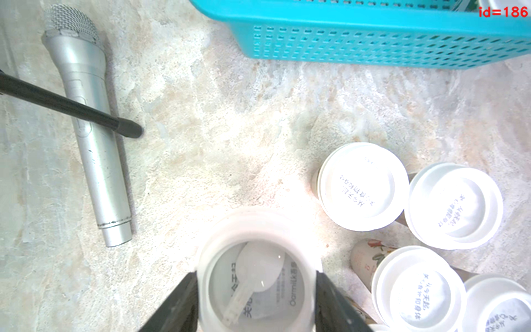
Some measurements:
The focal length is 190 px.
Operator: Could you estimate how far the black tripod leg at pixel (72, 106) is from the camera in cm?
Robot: about 16.1 cm
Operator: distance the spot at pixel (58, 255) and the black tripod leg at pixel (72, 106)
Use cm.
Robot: about 17.5 cm
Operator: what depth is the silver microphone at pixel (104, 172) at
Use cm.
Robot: about 19.4 cm
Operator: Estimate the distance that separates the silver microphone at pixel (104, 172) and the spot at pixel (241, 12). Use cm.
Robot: about 19.4 cm
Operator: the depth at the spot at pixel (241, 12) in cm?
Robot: about 12.9 cm
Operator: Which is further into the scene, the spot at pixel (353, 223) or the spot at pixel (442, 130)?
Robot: the spot at pixel (442, 130)
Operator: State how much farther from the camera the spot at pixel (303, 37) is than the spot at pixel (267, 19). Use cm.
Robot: about 3.0 cm
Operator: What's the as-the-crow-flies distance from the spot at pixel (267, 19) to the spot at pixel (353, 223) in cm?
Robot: about 16.2 cm
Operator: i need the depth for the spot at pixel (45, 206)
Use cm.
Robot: about 22.0 cm
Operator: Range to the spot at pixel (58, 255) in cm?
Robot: about 22.1 cm
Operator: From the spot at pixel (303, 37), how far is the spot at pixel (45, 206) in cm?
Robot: about 33.3 cm
